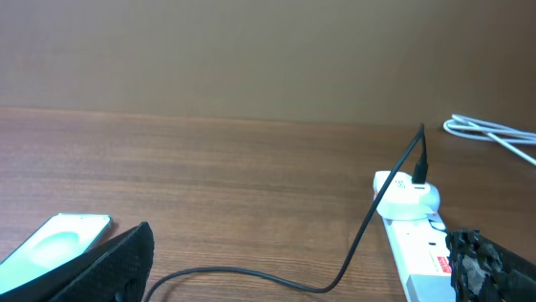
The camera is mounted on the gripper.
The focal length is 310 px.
The gripper's remaining advance to be level with the phone is 17.5 cm.
In this image, the phone sits on the gripper's left.
